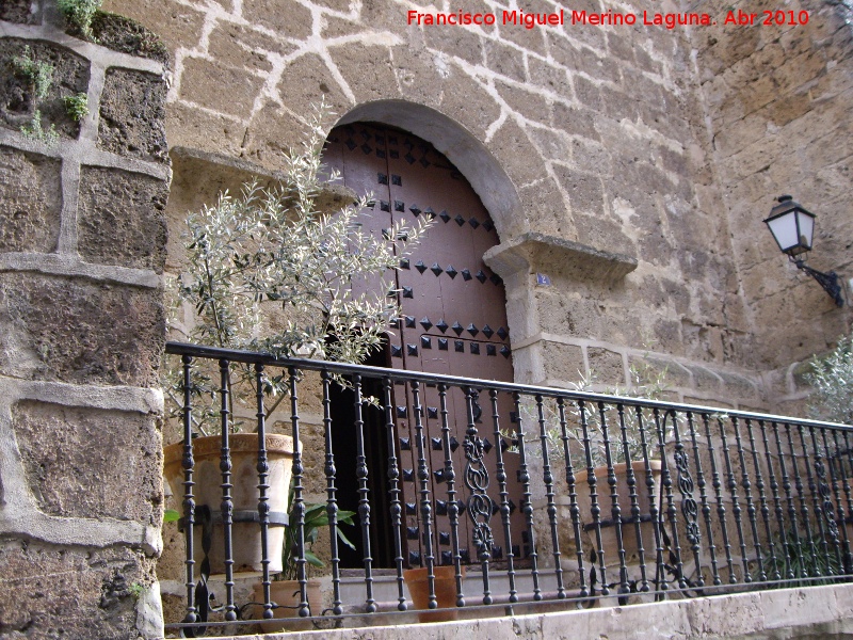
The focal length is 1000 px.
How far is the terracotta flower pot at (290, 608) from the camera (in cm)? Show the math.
Endpoints: (252, 611), (321, 610)
True span ≈ 25.7 cm
Span in the image = √((321 − 252)² + (611 − 610)²) = 69 px
Distance = focal length × true span ÷ span in the image = 1000 × 25.7 ÷ 69 = 372.5 cm
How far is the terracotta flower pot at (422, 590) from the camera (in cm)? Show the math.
Endpoints: (435, 566), (434, 621)
True span ≈ 21.3 cm
Span in the image = √((435 − 434)² + (621 − 566)²) = 55 px
Distance = focal length × true span ÷ span in the image = 1000 × 21.3 ÷ 55 = 387.3 cm
